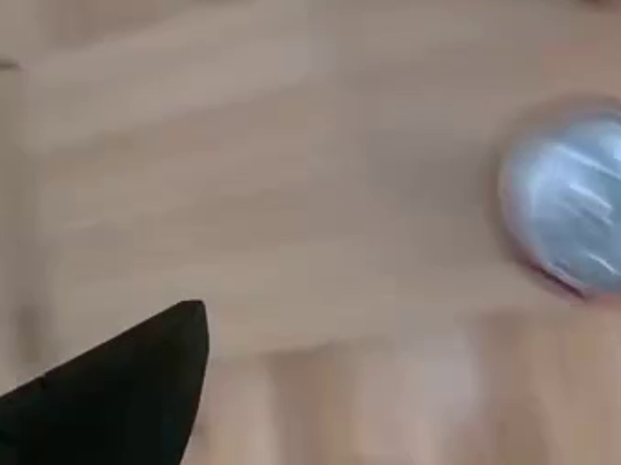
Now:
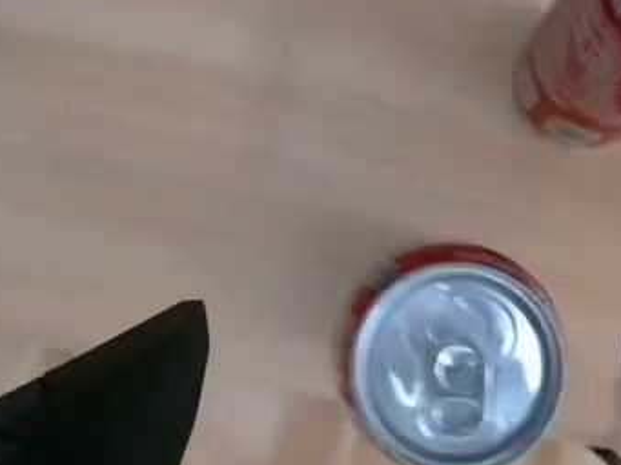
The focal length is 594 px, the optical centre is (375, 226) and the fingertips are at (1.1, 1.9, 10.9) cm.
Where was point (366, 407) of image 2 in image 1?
[560, 271]
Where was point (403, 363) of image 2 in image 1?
[573, 226]
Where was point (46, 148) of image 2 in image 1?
[211, 203]
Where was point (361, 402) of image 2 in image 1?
[554, 270]
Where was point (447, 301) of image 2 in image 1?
[584, 165]
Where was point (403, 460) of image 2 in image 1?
[607, 295]
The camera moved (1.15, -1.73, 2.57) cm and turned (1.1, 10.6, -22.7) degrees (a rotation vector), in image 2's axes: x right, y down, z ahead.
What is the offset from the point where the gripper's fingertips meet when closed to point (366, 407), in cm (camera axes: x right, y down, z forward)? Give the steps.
Same point in image 1: (560, 271)
Lens distortion: small
With the camera's turn undone = (560, 271) rotated by (-1.1, -10.6, 22.7) degrees = (415, 325)
Parallax in y = 325 - 407 = -82 px
Pixels from centre = 325 - 226 = 99 px
Depth = (focal length × move down - pixels from centre × move ahead) / parallax = (594 × (-1.73) - 99 × 2.57) / (-82) = (-1027.62 - 254.43) / (-82) = -1282.05 / (-82) = 15.6 cm
Right of the camera = (x - centre x) × depth / focal length = (366 - 375) × 15.6 / 594 = -0.2 cm
Down from the camera = (y - centre y) × depth / focal length = (407 - 226) × 15.6 / 594 = 4.8 cm
Offset = (right, down, depth) - fingertips = (-0.2, 4.8, 15.6) - (1.1, 1.9, 10.9) = (-1.3, 2.9, 4.7) cm
Between the fingers? no
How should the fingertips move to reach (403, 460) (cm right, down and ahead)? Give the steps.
Same point in image 1: (607, 295)
Lens distortion: small
With the camera's turn undone = (607, 295) rotated by (-1.1, -10.6, 22.7) degrees = (447, 363)
Parallax in y = 363 - 460 = -97 px
Pixels from centre = 363 - 226 = 137 px
Depth = (focal length × move down - pixels from centre × move ahead) / parallax = (594 × (-1.73) - 137 × 2.57) / (-97) = (-1027.62 - 352.09) / (-97) = -1379.71 / (-97) = 14.2 cm
Right of the camera = (x - centre x) × depth / focal length = (403 - 375) × 14.2 / 594 = 0.7 cm
Down from the camera = (y - centre y) × depth / focal length = (460 - 226) × 14.2 / 594 = 5.6 cm
Offset = (right, down, depth) - fingertips = (0.7, 5.6, 14.2) - (1.1, 1.9, 10.9) = (-0.4, 3.7, 3.3) cm
Between the fingers? no
